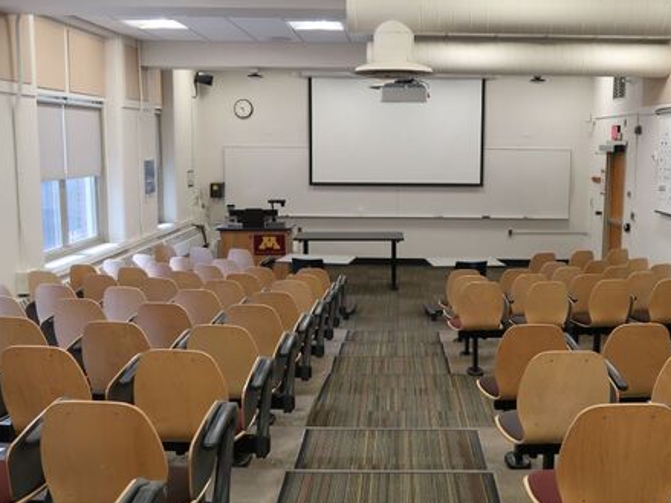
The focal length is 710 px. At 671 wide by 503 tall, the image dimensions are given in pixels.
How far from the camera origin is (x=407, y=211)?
12537 mm

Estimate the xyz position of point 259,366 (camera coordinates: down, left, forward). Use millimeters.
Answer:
(577, 384, 3607)

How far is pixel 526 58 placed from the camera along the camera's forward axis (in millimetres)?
8083

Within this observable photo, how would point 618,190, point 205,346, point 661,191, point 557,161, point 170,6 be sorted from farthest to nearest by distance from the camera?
point 557,161 → point 618,190 → point 661,191 → point 170,6 → point 205,346

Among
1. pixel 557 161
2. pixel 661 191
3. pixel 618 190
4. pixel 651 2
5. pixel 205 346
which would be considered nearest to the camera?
pixel 205 346

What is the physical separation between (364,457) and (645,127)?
6.81m

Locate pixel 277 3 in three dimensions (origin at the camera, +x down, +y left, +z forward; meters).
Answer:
(-2.22, 0.52, 6.36)

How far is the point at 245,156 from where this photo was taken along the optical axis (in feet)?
41.7

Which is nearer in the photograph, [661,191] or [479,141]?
[661,191]

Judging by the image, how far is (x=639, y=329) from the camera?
390 cm

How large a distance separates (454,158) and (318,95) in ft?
8.57

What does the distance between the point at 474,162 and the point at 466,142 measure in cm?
37

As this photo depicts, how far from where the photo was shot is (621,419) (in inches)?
94.0

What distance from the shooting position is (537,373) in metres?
3.12

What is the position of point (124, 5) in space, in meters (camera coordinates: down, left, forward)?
(-2.23, 1.91, 6.48)

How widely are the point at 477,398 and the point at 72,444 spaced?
3.62 m

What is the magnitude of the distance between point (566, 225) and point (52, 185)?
8.32 meters

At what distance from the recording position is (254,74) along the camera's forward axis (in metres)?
11.8

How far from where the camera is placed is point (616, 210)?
1036cm

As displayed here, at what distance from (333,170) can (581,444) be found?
10414mm

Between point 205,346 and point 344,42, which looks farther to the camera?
point 344,42

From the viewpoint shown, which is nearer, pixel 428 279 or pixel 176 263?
pixel 176 263

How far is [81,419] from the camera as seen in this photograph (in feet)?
7.86
